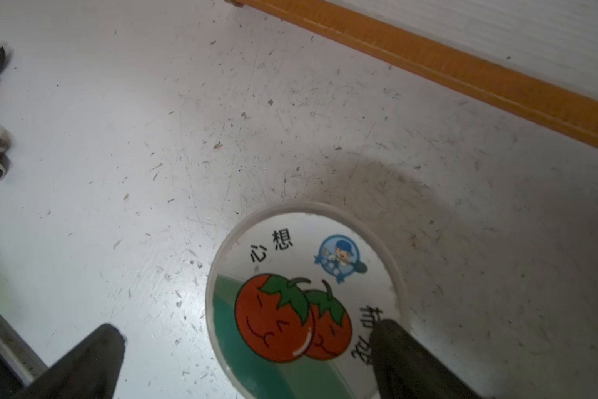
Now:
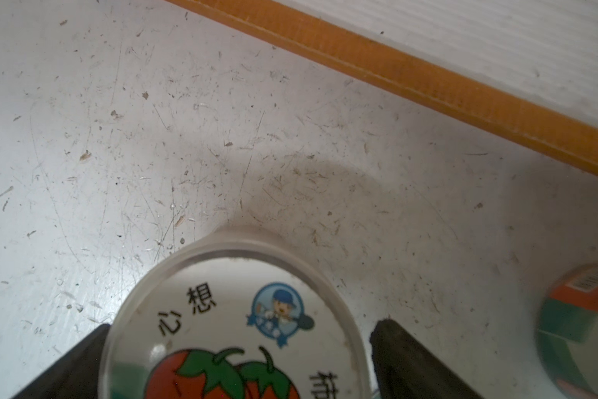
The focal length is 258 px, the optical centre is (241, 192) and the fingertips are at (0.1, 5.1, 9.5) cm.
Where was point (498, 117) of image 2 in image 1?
out of view
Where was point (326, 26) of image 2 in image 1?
[449, 51]
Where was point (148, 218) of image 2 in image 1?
[262, 202]
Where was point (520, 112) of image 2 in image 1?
out of view
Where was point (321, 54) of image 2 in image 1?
[442, 75]
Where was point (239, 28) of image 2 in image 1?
[361, 50]
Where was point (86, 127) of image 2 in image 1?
[220, 123]
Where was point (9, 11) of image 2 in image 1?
[175, 34]
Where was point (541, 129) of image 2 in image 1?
out of view
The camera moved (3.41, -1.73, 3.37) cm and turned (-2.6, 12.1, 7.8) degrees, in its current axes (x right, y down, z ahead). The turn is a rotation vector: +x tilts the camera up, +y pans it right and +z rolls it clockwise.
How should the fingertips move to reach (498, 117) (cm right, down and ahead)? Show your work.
Same point in image 1: out of view, so can't triangulate
Estimated depth ≈ 15.8 cm
Right of the camera ≈ 15.7 cm
Down from the camera ≈ -4.3 cm
From the fingertips = (right, down, depth) - fingertips = (15.7, -4.3, 15.8) - (0.1, 5.1, 9.5) = (15.6, -9.4, 6.3) cm
Between the fingers? no
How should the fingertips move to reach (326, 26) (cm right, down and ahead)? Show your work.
Same point in image 1: (449, 51)
Lens distortion: small
Without the rotation = (449, 51) rotated by (2.6, -12.1, -7.8) degrees = (357, 33)
Parallax in x = 357 - 326 = 31 px
Pixels from centre = 357 - 241 = 116 px
Depth = (focal length × move right - pixels from centre × move ahead) / parallax = (258 × 3.41 - 116 × 3.37) / 31 = (879.78 - 390.92) / 31 = 488.86 / 31 = 15.8 cm
Right of the camera ≈ 5.2 cm
Down from the camera ≈ -9.4 cm
From the fingertips = (right, down, depth) - fingertips = (5.2, -9.4, 15.8) - (0.1, 5.1, 9.5) = (5.1, -14.5, 6.3) cm
Between the fingers? no
